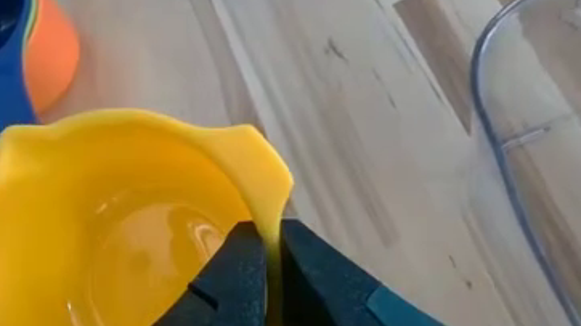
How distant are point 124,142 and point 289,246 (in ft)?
0.155

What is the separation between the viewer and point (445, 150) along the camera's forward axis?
255 millimetres

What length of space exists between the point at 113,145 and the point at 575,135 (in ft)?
0.693

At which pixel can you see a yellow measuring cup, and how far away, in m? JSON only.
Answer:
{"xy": [101, 249], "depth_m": 0.131}

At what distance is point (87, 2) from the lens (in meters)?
0.323

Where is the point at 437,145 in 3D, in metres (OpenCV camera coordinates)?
(0.068, -0.008, 0.256)

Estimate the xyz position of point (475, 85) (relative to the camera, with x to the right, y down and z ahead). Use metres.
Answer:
(0.085, -0.036, 0.255)

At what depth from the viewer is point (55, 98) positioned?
29.7 centimetres

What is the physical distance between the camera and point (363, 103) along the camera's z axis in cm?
26.9

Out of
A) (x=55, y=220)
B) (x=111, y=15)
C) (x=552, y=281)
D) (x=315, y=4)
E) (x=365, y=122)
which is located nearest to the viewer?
(x=55, y=220)

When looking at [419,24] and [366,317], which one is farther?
[419,24]

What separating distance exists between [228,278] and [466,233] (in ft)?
0.613

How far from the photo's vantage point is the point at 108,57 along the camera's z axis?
0.307 meters

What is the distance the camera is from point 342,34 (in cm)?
28.2

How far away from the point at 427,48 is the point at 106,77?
0.182 m

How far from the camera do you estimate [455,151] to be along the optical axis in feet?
0.832

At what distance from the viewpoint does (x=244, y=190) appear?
0.100 m

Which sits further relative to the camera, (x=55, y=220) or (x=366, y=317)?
(x=55, y=220)
